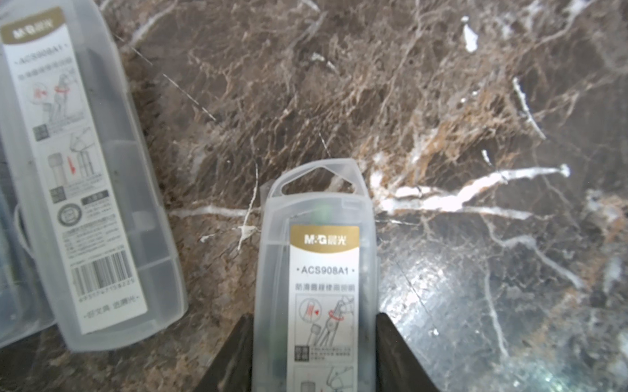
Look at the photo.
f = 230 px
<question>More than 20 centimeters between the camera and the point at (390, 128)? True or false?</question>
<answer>False.</answer>
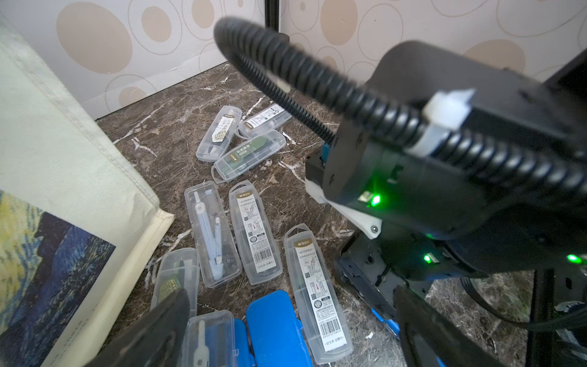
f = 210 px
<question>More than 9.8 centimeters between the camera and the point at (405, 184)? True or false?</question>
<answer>False.</answer>
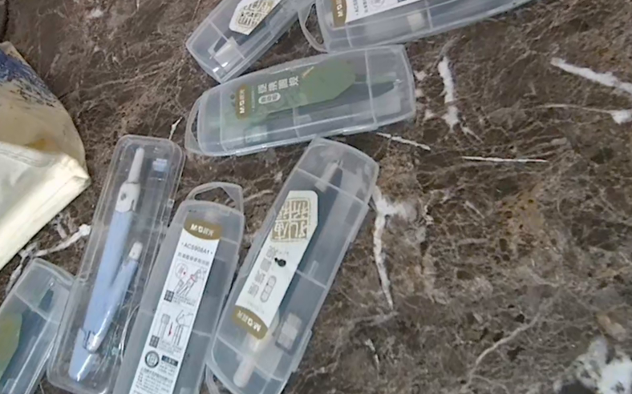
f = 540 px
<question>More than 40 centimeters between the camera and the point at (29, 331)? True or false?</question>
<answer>False.</answer>
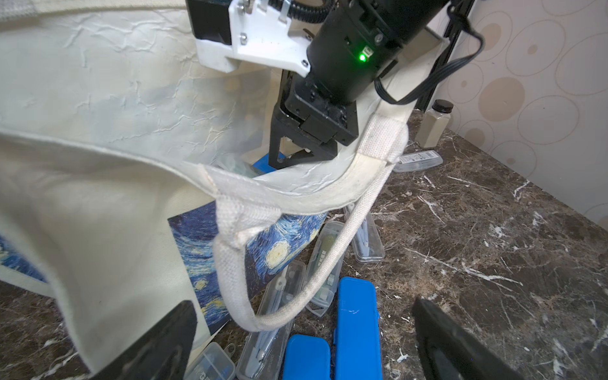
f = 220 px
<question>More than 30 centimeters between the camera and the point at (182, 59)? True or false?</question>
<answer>False.</answer>
